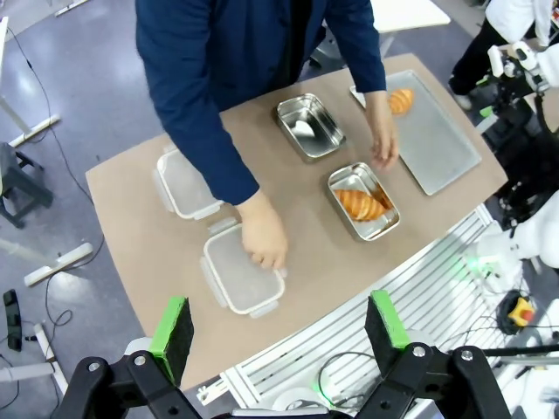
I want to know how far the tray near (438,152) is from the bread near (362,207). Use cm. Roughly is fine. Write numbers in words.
thirty-seven centimetres
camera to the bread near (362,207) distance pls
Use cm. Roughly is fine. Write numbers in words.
seventy-four centimetres
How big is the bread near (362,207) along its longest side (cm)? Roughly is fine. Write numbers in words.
ten centimetres
